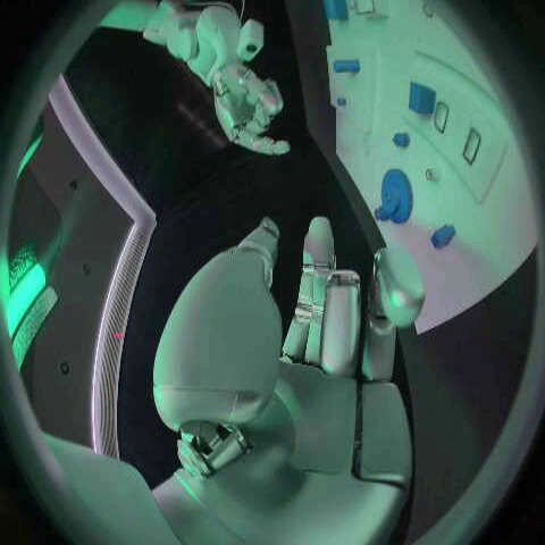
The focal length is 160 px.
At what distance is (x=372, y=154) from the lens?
0.190m

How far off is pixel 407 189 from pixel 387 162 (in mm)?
49

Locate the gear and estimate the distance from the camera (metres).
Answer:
(395, 193), 0.151 metres

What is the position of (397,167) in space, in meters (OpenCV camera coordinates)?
(0.160, -0.109, 0.144)

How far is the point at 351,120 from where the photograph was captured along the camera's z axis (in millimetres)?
206

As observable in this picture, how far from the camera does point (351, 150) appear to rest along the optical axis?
0.258m

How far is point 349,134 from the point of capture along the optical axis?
0.240m

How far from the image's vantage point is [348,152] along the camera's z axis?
0.910 feet

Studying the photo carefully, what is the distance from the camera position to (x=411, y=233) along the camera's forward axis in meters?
0.154

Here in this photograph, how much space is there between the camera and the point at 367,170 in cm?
22.6

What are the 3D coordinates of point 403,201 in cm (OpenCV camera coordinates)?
(16.1, -7.0, 14.4)

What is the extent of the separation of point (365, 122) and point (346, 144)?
103mm

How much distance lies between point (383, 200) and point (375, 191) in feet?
0.198

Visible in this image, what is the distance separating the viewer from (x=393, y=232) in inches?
7.69
